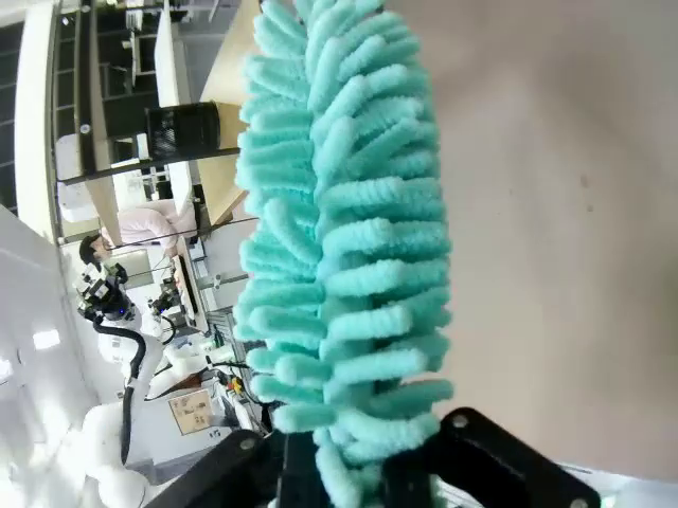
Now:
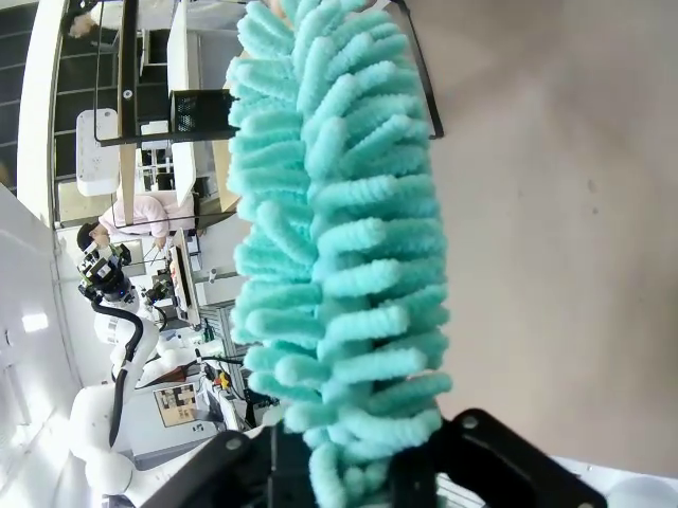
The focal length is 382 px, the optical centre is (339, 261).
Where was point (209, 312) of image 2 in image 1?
[216, 318]
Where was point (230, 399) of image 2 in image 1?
[244, 403]
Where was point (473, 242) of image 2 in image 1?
[463, 246]
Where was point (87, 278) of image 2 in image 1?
[85, 300]
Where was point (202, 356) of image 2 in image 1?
[213, 362]
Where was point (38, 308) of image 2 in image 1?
[48, 325]
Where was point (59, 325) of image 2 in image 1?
[71, 340]
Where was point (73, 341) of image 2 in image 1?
[86, 354]
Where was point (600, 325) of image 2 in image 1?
[600, 330]
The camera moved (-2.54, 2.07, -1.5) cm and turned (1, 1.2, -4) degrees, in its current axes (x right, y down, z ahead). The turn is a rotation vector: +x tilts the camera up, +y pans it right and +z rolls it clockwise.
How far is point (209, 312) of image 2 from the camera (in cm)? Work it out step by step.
Match in image 1: (216, 318)
Lens distortion: small
Corrected for the turn = (216, 318) rotated by (-1, -1.2, 4) degrees = (203, 316)
Shift in x = 203 - 209 = -6 px, too small to triangulate
Depth: about 247.0 cm
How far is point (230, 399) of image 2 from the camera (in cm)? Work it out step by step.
Match in image 1: (244, 403)
Lens distortion: too large to triangulate
Depth: about 242.3 cm
